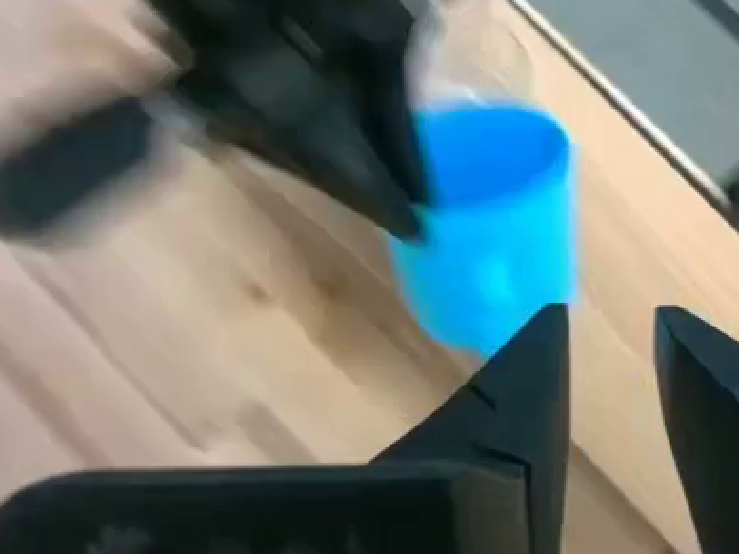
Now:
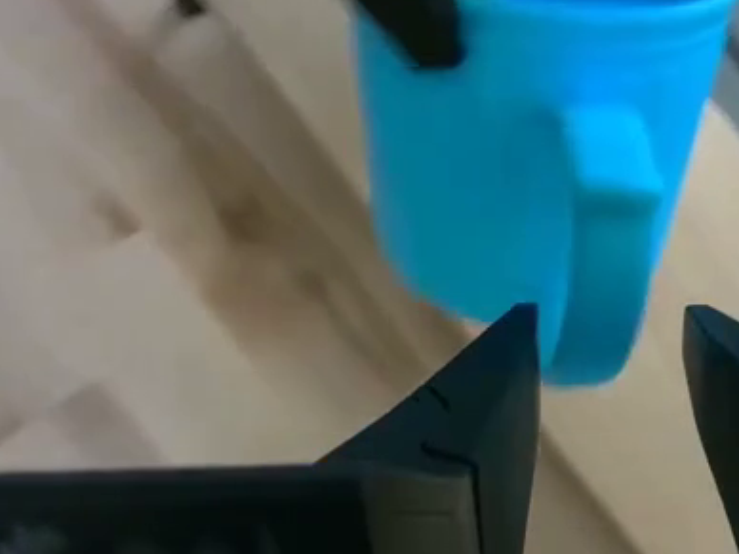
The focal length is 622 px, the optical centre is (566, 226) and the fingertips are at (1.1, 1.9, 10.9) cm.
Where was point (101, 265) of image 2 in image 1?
[250, 324]
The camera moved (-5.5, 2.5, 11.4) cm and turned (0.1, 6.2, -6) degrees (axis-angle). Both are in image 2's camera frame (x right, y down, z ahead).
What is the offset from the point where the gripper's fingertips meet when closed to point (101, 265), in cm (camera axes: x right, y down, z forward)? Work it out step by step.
Same point in image 1: (250, 324)
Lens distortion: small
Without the rotation = (250, 324) rotated by (-0.1, -6.2, 6) degrees = (151, 292)
Shift in x = 151 - 101 = 50 px
Pixels from centre = 151 - 566 = -415 px
Depth = (focal length * move right - pixels from centre * move ahead) / shift = (622 * (-5.5) - (-415) * 11.4) / 50 = (-3421 - (-4731)) / 50 = 1310 / 50 = 26.2 cm
Right of the camera: about -19.8 cm
Down from the camera: about 1.7 cm
From the fingertips = (right, down, depth) - fingertips = (-19.8, 1.7, 26.2) - (1.1, 1.9, 10.9) = (-20.9, -0.2, 15.3) cm
Is that point where the fingertips would close? no
